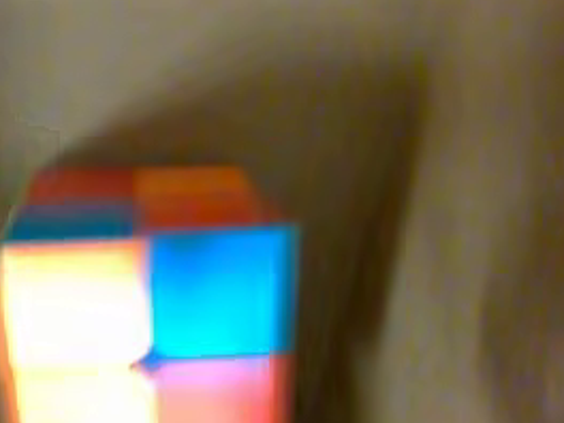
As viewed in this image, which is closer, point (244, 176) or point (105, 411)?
point (105, 411)

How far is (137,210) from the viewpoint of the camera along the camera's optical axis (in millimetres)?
127

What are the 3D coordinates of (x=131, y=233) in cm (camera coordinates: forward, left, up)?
(11.4, 2.5, -0.4)

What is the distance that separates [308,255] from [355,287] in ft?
0.046

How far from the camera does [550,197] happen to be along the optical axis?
0.114 meters

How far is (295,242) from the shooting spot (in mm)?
180

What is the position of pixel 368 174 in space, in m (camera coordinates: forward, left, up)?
(0.178, -0.020, 0.009)

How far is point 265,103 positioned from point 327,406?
0.080m

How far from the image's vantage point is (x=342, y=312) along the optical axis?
0.184m

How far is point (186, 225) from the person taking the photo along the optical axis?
0.392ft

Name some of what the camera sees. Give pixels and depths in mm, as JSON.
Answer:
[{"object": "small multicoloured puzzle cube", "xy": [144, 325], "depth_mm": 118}]

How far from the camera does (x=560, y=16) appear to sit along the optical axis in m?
0.120

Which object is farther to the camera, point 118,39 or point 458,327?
point 118,39

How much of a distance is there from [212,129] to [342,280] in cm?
5.2

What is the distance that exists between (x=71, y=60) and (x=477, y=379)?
0.107 metres

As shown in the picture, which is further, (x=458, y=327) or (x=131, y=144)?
(x=131, y=144)

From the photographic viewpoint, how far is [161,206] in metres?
0.131

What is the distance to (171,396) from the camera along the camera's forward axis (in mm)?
125
